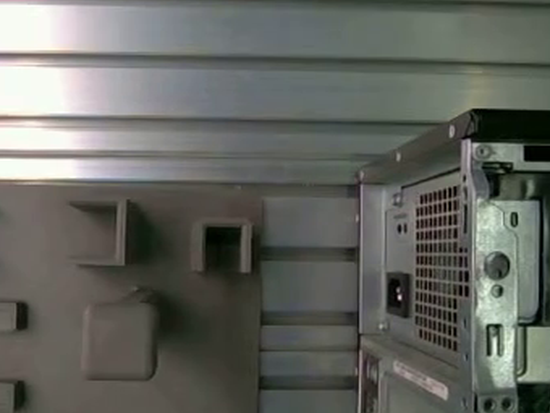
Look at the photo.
Operator: Pixel <502, 0> farther than pixel <500, 255> by? Tell me briefly.
Robot: It's 0.194 meters deeper.
Operator: What's the distance to pixel <173, 271> from the camera position? Tell me briefly.
Robot: 0.386 meters, roughly.
Operator: What's the depth to pixel <80, 67>? Tell me briefly.
Robot: Estimated at 0.396 meters.
Operator: So how far is pixel <162, 36> from pixel <502, 0>? Tell me briefly.
Robot: Just about 0.219 meters.
Operator: What's the camera depth reading for pixel <337, 78>? Tell me briefly.
Robot: I'd say 0.415 meters.
